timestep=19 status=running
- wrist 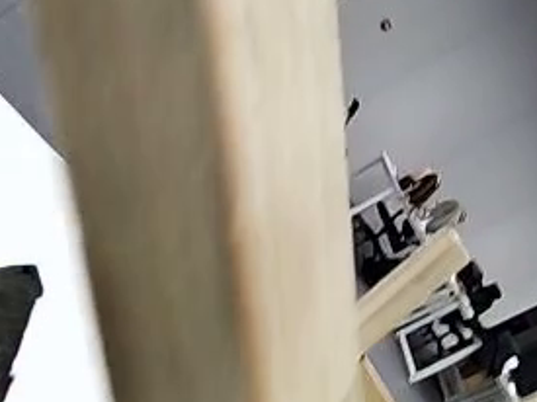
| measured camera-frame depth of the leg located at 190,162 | 5 cm |
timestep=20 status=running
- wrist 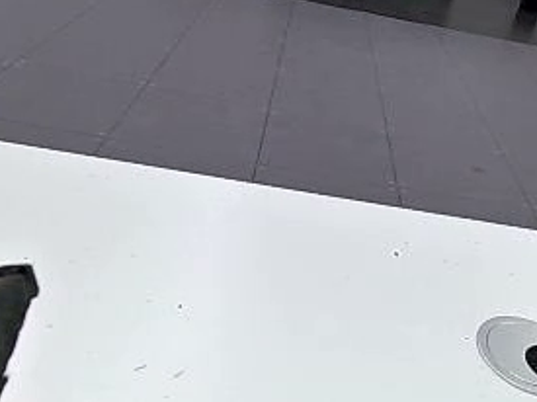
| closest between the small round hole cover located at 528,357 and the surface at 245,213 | the small round hole cover located at 528,357 |
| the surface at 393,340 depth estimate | 30 cm |
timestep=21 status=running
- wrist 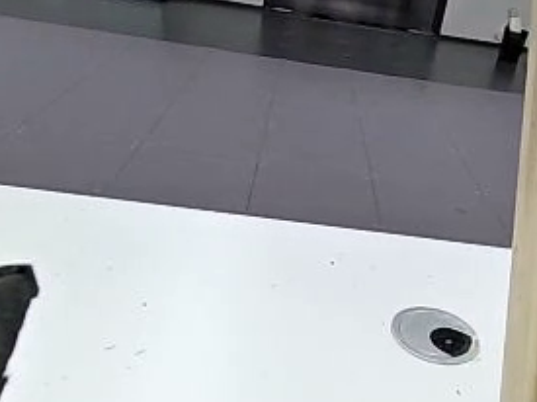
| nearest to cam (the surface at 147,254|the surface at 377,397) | the surface at 377,397 |
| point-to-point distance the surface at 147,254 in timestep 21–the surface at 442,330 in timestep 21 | 21 cm |
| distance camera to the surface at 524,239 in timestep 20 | 41 cm |
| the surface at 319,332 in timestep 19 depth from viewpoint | 6 cm |
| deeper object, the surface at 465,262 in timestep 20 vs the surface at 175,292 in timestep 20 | the surface at 465,262 in timestep 20 |
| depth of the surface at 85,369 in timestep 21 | 32 cm |
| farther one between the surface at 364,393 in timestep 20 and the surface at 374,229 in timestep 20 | the surface at 374,229 in timestep 20 |
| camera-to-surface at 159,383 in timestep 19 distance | 5 cm |
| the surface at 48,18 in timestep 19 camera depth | 5 cm |
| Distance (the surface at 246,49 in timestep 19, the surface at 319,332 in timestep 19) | 3 cm |
